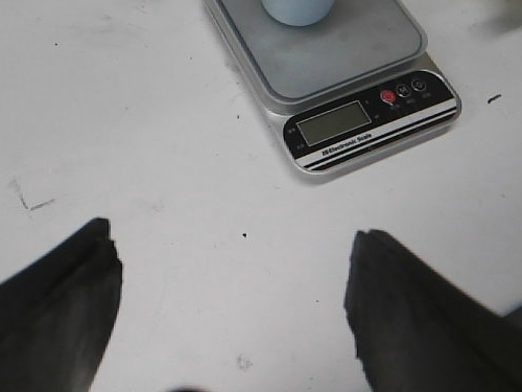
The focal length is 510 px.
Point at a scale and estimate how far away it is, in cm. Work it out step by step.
Pixel: (350, 90)
Opposite edges: (251, 90), (404, 8)
Size in pixels = sqrt((404 - 251)**2 + (90 - 8)**2) = 174 px
True size ~ 14.4 cm
Distance from the camera = focal length * true size / size in pixels = 510 * 14.4 / 174 = 42.2 cm
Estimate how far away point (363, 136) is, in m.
0.38
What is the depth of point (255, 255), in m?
0.35
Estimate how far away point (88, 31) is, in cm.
43.4
